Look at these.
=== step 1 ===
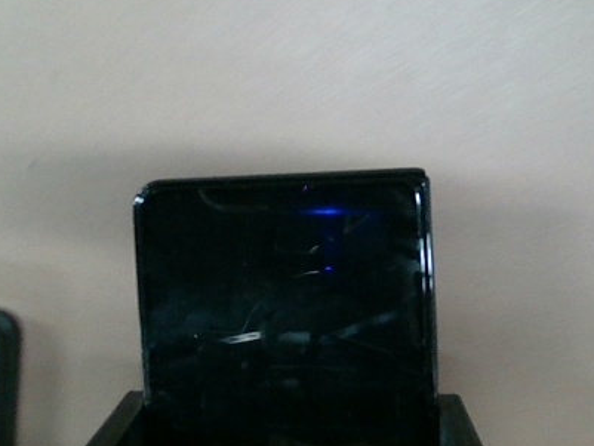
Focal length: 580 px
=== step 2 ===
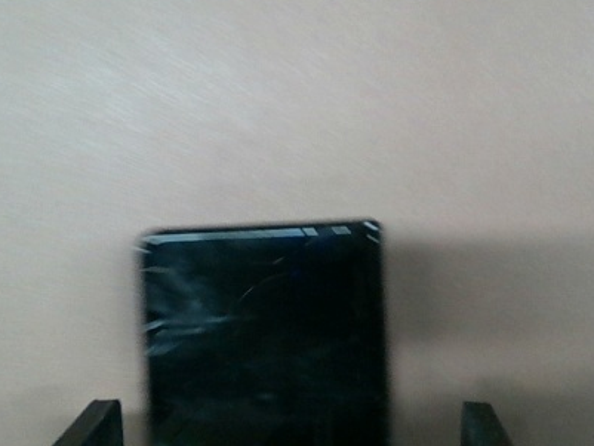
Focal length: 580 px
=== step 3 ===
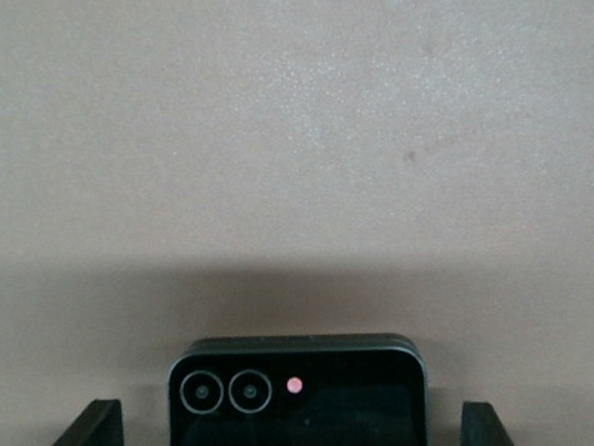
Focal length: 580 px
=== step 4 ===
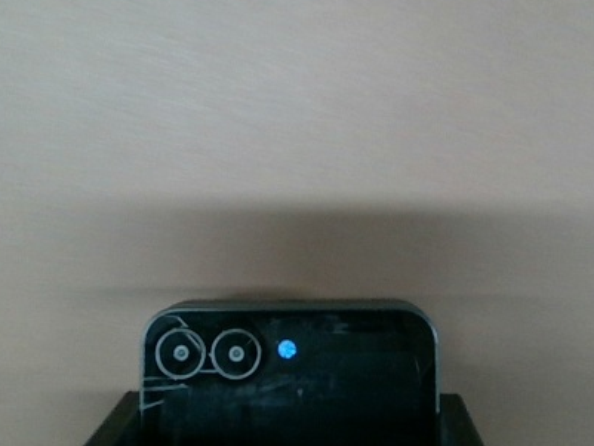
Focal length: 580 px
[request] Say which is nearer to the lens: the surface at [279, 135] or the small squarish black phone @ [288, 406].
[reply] The small squarish black phone @ [288, 406]
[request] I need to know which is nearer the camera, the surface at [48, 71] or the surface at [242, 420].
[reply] The surface at [242, 420]
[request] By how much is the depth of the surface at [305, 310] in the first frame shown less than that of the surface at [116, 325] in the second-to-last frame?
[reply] 3.6 centimetres
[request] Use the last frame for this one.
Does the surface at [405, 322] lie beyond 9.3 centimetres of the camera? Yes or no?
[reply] Yes
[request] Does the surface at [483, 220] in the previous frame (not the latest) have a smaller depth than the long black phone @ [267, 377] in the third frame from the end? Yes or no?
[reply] No
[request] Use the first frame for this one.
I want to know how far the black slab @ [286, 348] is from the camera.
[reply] 14.2 centimetres
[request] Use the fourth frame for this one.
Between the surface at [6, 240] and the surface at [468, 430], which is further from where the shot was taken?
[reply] The surface at [6, 240]
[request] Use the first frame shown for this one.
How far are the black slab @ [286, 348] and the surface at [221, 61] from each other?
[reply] 9.7 centimetres
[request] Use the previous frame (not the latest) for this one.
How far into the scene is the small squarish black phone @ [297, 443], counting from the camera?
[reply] 15.9 centimetres
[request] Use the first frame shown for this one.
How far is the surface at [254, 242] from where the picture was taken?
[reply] 14.1 centimetres
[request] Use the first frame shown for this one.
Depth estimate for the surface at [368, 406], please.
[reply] 14.0 centimetres
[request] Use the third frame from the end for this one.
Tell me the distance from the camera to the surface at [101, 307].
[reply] 17.9 centimetres
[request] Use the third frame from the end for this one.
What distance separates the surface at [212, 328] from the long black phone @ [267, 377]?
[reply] 1.8 centimetres
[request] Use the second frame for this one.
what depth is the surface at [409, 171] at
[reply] 17.5 centimetres
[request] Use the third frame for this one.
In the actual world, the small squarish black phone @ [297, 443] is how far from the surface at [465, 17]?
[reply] 13.1 centimetres
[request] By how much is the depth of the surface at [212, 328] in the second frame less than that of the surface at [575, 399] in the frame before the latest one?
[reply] 2.5 centimetres
